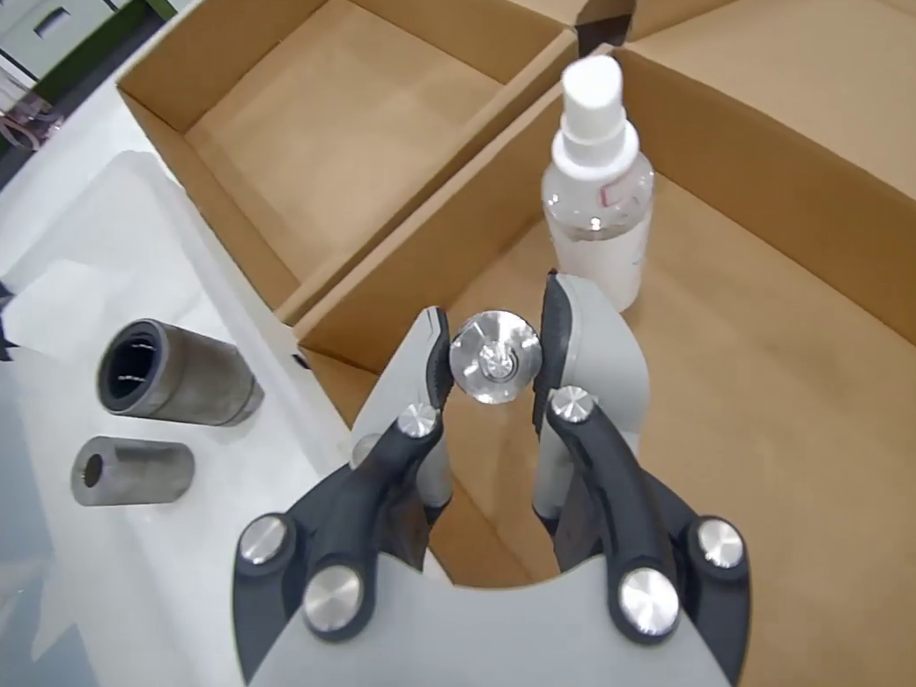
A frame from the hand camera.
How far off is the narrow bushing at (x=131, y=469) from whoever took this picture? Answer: ~0.23 metres
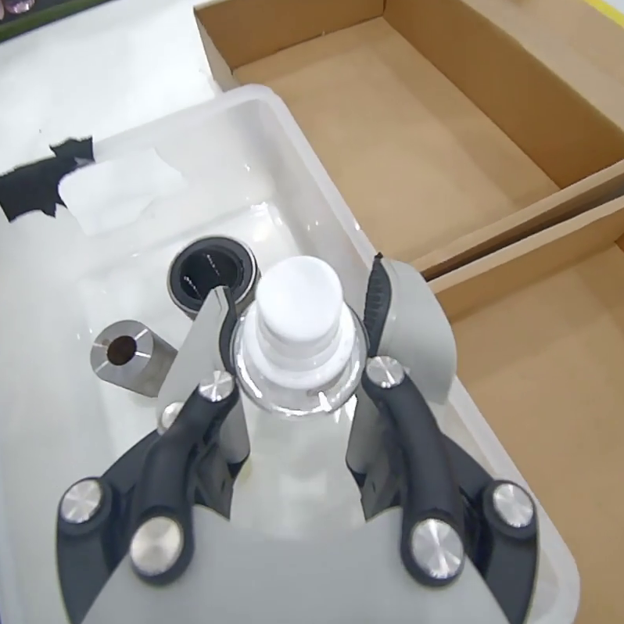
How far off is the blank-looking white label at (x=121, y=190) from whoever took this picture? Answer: ~0.25 metres
